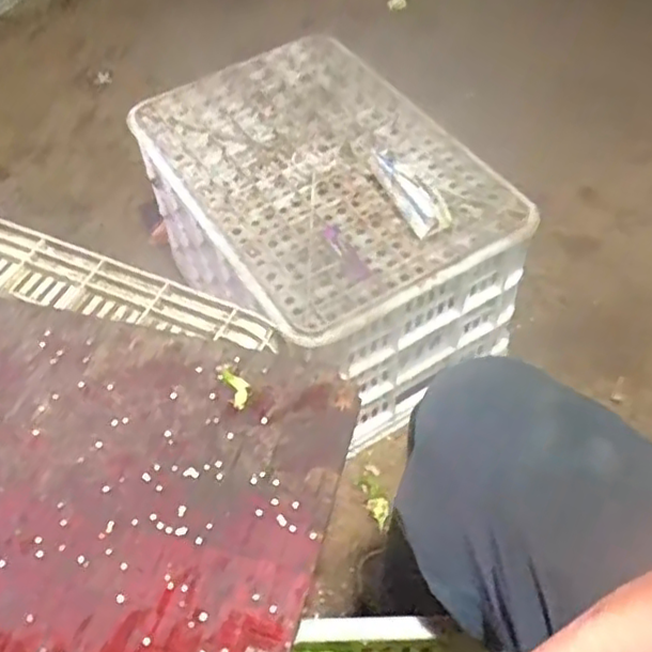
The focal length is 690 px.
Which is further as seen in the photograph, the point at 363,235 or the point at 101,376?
the point at 363,235

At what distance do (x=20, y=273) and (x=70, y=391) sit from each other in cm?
18.2

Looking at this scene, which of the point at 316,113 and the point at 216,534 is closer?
the point at 216,534

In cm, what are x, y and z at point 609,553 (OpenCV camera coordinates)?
(17.0, 13.6, 41.6)

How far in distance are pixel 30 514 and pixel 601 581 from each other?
0.41m

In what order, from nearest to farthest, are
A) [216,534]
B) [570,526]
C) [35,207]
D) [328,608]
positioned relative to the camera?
[570,526], [216,534], [328,608], [35,207]

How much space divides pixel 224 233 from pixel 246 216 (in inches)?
1.28

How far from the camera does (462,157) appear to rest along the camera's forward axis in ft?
2.79

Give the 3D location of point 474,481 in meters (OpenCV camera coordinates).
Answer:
(0.094, 0.099, 0.442)

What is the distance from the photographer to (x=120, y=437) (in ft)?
1.88

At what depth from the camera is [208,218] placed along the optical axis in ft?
2.68

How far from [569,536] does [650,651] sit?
3.26 inches

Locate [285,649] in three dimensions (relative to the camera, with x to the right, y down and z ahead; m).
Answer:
(-0.028, 0.224, 0.480)

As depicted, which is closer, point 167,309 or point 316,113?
point 167,309

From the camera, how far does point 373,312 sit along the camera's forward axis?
72.6 cm

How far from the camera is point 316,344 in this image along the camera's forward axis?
719 millimetres

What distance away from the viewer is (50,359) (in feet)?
2.04

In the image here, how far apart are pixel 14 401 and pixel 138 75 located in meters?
1.04

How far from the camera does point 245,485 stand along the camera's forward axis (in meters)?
0.55

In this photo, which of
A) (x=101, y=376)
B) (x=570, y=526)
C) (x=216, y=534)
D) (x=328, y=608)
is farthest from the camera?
(x=328, y=608)

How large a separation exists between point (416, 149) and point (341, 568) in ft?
1.71

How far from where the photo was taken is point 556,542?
1.389 ft

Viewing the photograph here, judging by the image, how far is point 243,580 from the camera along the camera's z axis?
0.50 meters
